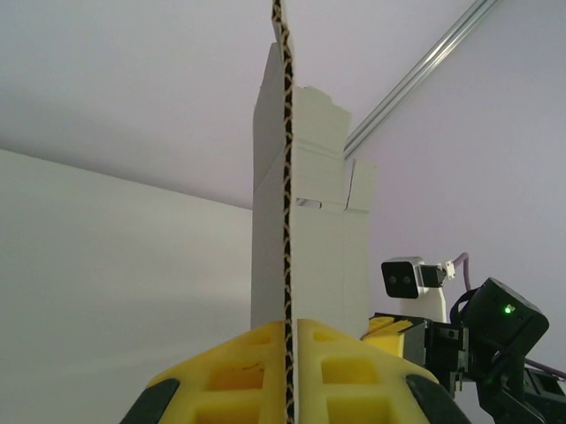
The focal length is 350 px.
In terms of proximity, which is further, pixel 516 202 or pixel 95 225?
pixel 516 202

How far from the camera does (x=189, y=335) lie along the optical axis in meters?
0.490

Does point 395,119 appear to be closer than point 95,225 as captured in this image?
No

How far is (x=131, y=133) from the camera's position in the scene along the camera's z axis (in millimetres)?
612

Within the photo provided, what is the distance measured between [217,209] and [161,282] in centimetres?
33.2

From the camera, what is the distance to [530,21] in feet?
2.640

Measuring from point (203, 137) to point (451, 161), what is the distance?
0.626 meters

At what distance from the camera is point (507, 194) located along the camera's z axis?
31.44 inches

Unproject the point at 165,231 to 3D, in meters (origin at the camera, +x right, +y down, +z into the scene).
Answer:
(-0.206, 0.036, 0.624)

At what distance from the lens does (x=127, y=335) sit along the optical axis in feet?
1.377

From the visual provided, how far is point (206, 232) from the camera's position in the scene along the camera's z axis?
0.722 metres

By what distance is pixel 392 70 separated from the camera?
86.2 centimetres

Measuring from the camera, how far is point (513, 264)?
0.775 m

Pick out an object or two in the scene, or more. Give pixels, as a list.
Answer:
- paper box (314,230)

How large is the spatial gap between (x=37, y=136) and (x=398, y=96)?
851 mm

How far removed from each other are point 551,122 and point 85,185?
0.950 meters

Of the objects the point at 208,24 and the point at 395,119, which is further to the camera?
the point at 395,119

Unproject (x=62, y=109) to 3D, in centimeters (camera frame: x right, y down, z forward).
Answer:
(-33.7, -15.8, 53.1)
